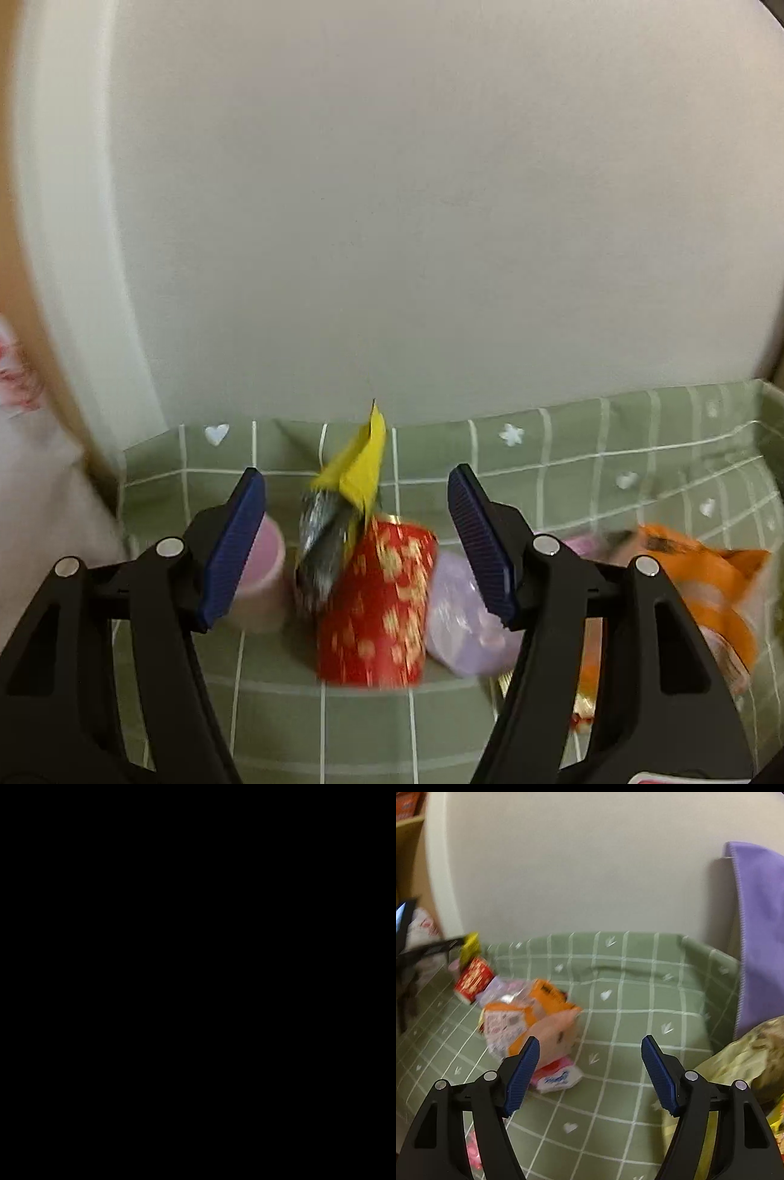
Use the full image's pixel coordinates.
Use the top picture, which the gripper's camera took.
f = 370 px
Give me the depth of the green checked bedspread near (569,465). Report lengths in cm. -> About 22.6 cm
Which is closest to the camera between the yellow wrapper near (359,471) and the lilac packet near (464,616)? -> The yellow wrapper
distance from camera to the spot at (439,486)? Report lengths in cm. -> About 22.4 cm
